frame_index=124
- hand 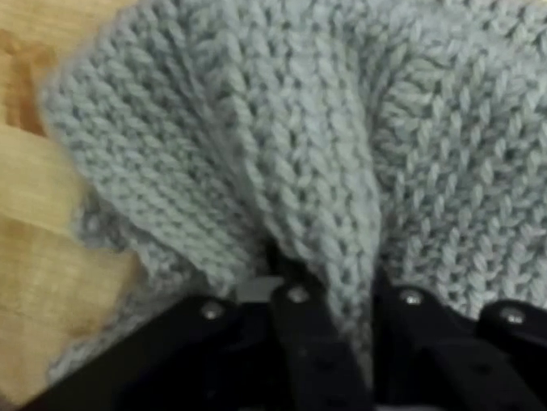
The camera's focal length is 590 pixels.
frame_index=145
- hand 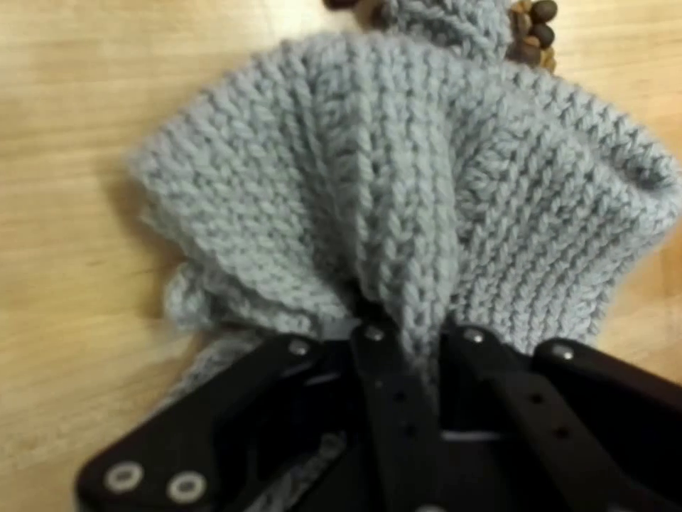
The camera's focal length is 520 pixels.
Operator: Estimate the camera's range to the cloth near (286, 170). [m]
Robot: Approx. 0.132m
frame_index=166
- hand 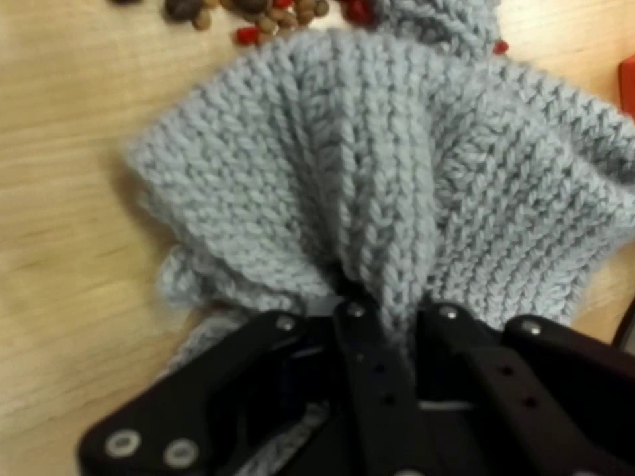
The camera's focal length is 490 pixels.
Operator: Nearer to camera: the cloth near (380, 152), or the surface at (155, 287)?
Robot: The cloth near (380, 152)
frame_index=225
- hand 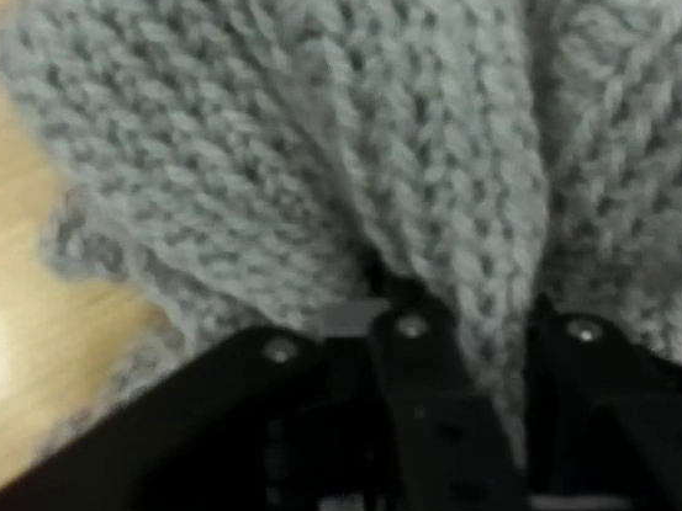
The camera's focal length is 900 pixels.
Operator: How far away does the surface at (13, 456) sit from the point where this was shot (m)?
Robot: Approx. 0.190m
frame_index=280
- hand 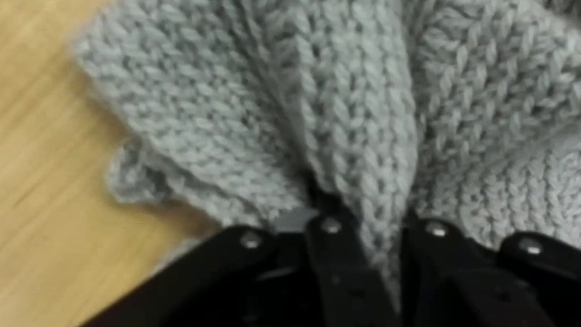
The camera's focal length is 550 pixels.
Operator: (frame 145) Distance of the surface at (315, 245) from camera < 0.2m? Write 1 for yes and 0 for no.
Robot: 1
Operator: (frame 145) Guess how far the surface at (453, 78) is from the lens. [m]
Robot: Approx. 0.133m
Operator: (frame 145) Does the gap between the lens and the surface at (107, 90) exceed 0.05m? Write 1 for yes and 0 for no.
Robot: 1
